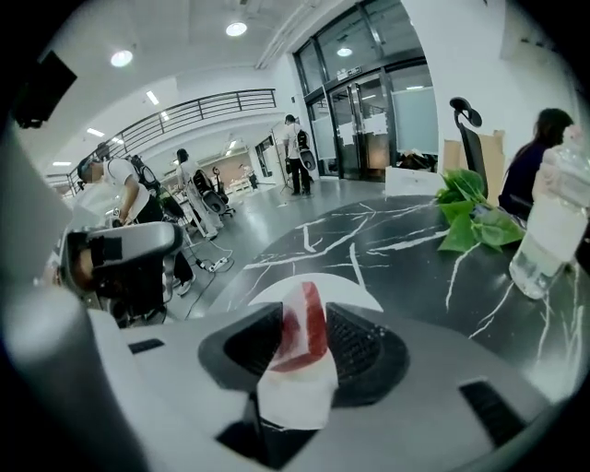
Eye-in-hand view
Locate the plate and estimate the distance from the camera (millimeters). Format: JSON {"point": [355, 291], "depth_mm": 142}
